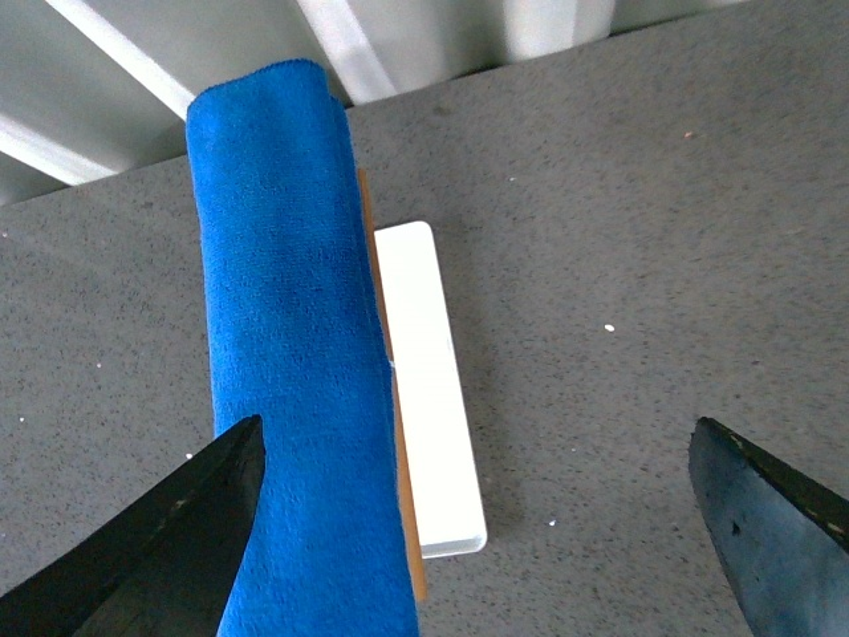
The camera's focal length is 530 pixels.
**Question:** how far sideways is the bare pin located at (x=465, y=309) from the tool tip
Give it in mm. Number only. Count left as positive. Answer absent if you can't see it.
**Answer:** absent

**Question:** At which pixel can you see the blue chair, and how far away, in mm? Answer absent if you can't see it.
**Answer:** absent

**Question:** If you want to line up with the towel located at (x=285, y=358), is it a left or a right move? Answer absent if you can't see it.
**Answer:** left

